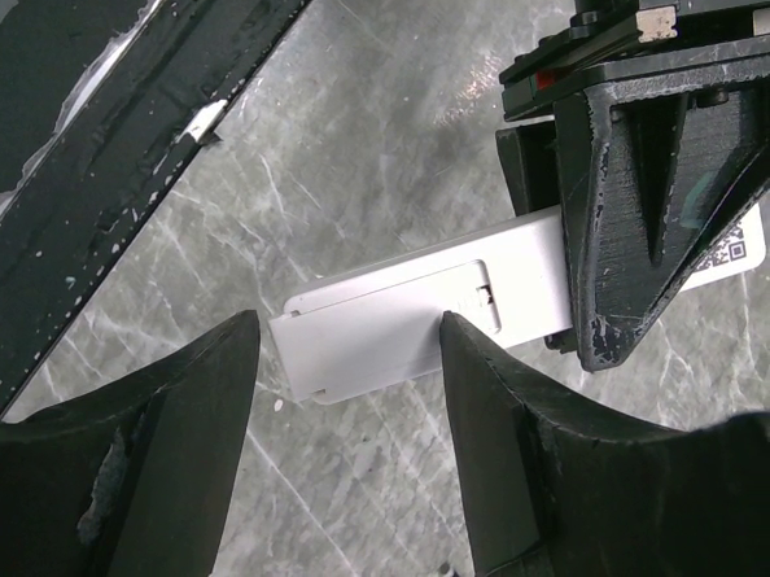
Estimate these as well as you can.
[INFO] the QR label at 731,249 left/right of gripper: Right
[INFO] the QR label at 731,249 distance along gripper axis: 22 mm
